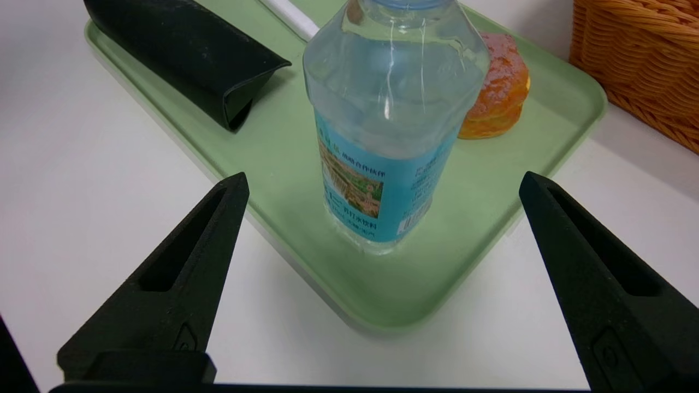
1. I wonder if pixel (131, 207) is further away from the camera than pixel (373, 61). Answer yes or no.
yes
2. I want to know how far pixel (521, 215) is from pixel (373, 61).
About 0.176 m, straight-line.
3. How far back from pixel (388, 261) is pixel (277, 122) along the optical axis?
Just about 0.051 m.
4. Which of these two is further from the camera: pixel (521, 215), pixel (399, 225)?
Probably pixel (521, 215).
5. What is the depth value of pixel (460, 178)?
About 0.248 m.
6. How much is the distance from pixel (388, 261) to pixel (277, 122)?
Roughly 0.136 m in a straight line.
